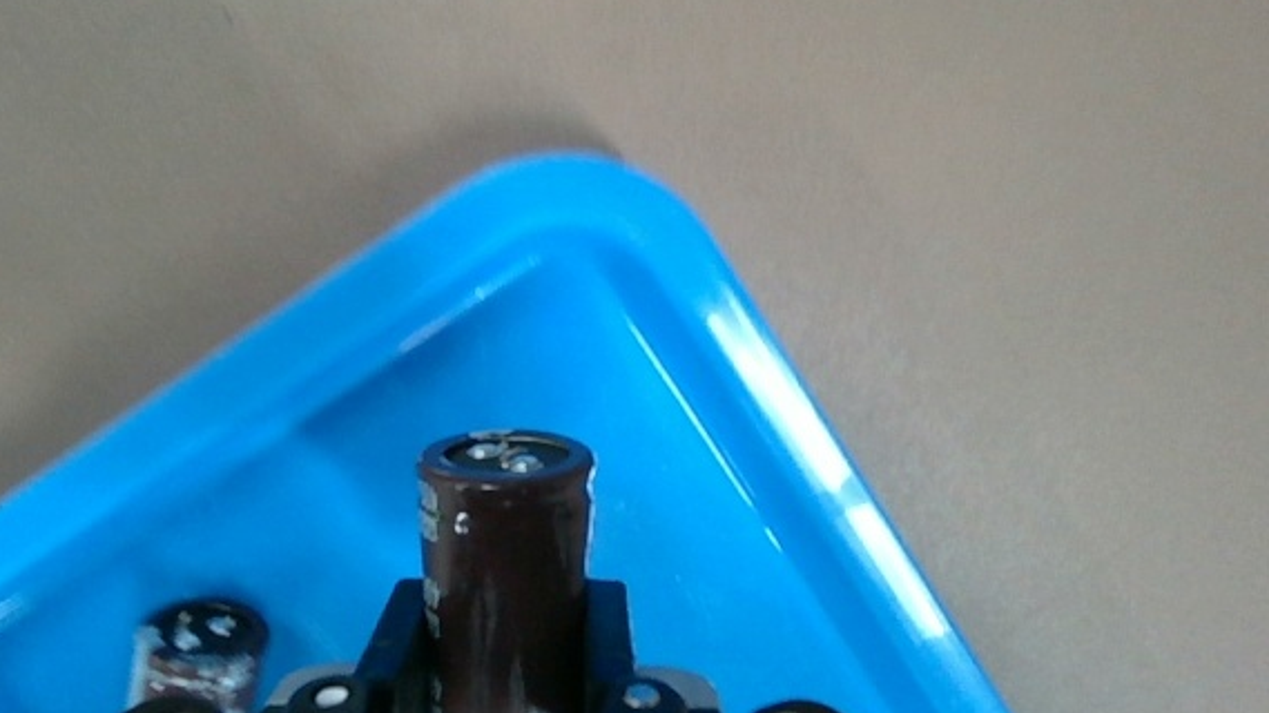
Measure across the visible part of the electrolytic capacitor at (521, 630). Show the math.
True span ≈ 2.5 cm
Edge pixels: (431, 630), (580, 630)
Span in pixels = 580 − 431 = 149 px
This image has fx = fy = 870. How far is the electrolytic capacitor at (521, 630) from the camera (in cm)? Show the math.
Depth = focal length × true span ÷ span in pixels = 870 × 2.5 ÷ 149 = 14.6 cm
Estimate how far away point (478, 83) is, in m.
0.197
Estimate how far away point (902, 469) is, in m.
0.218
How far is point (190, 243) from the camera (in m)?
0.204
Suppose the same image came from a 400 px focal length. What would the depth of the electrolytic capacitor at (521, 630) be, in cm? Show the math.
Depth = focal length × true span ÷ span in pixels = 400 × 2.5 ÷ 149 = 6.7 cm
